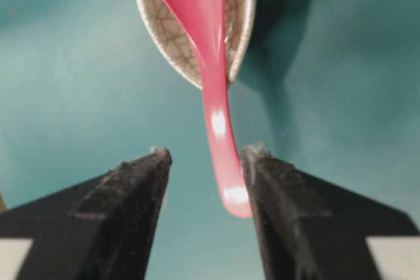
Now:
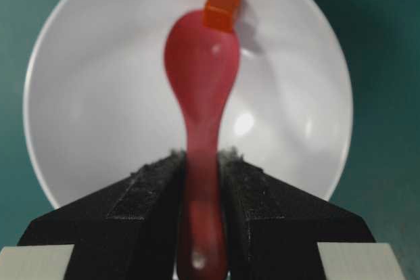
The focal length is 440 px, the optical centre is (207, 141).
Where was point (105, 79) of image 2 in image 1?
out of view
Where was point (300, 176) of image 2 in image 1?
out of view
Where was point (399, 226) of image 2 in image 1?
out of view
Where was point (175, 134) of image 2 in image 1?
out of view
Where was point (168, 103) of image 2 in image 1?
out of view
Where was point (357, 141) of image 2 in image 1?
out of view
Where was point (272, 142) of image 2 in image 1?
out of view
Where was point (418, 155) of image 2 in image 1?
out of view
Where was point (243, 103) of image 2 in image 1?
out of view
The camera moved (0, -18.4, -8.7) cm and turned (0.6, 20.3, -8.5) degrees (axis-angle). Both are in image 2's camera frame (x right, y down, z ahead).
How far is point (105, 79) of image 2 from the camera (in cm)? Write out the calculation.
In image 1: out of view, so can't triangulate
Depth ~ 25.1 cm
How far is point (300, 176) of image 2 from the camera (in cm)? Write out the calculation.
In image 1: out of view, so can't triangulate
Depth ~ 21.6 cm
